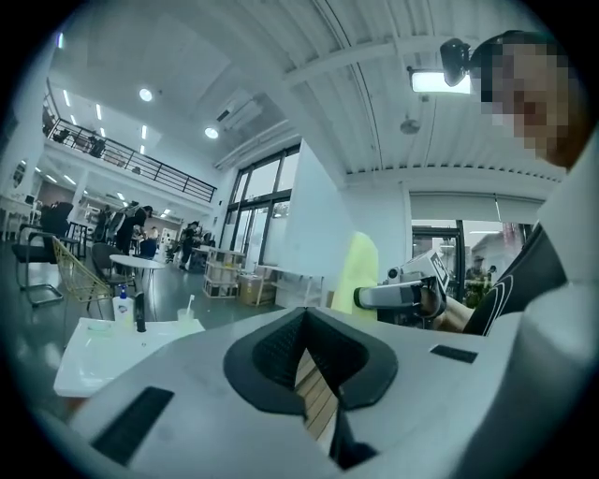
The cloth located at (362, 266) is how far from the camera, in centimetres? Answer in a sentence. The camera is separated from the cloth located at (362, 266) by 16.6 cm.
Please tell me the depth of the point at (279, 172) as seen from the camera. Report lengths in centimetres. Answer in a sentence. Looking through the camera, the point at (279, 172) is about 418.1 cm away.
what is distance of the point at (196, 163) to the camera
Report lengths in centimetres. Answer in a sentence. Measured from the camera, the point at (196, 163) is 459.9 cm away.
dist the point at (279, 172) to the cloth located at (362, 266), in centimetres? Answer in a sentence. The point at (279, 172) and the cloth located at (362, 266) sit about 460.6 cm from each other.
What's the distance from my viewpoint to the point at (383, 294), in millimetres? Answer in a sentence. Seen from the camera, the point at (383, 294) lies at a depth of 144 mm.
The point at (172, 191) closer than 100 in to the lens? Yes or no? No
